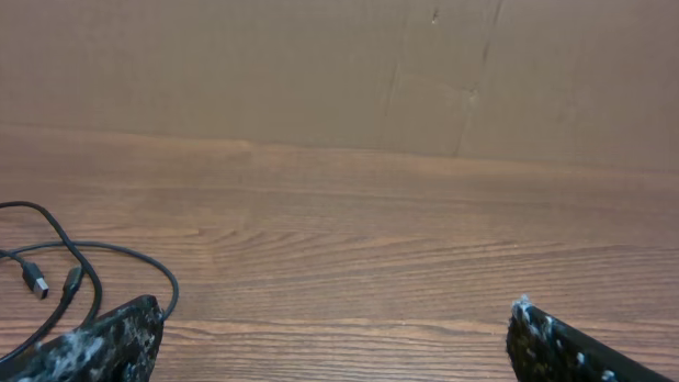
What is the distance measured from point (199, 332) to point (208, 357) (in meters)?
0.025

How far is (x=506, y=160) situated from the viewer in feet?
2.193

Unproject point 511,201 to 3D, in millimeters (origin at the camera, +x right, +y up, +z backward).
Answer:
(257, -15, -529)

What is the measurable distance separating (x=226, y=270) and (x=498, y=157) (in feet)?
1.797

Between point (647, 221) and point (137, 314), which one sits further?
point (647, 221)

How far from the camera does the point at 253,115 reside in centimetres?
58.6

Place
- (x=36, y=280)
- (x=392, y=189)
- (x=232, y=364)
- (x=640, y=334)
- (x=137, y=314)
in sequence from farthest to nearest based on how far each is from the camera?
(x=392, y=189) > (x=640, y=334) > (x=36, y=280) > (x=232, y=364) > (x=137, y=314)

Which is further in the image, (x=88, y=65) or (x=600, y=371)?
(x=88, y=65)

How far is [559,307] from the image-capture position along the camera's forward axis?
0.347 meters

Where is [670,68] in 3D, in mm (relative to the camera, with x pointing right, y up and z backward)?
(586, 216, -624)

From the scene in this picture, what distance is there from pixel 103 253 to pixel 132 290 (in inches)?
2.54

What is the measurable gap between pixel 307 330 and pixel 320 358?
0.088 feet

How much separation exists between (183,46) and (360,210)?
35.6cm

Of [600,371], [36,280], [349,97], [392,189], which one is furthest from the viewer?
[349,97]

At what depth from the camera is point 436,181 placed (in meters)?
0.554

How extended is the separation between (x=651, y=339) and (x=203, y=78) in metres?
0.628

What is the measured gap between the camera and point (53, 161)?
1.553 ft

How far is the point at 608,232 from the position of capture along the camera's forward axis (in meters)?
0.483

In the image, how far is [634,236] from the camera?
0.482 m

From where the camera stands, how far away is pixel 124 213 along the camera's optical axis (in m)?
0.395

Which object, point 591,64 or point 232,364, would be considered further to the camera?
point 591,64

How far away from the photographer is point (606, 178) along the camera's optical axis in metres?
0.650

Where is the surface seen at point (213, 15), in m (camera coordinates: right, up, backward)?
(-0.181, 0.251, -0.509)
